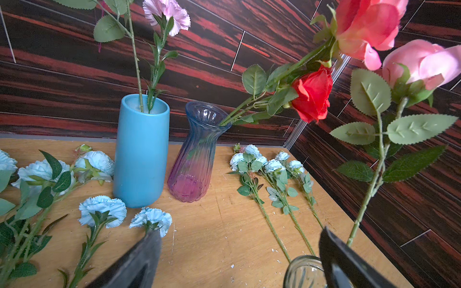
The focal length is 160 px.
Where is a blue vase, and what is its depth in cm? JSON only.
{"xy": [141, 149], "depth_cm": 27.6}
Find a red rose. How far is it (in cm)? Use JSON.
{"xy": [312, 86], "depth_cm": 19.9}
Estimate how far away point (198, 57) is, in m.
0.443
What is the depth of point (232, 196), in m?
0.478
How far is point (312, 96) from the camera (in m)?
0.202
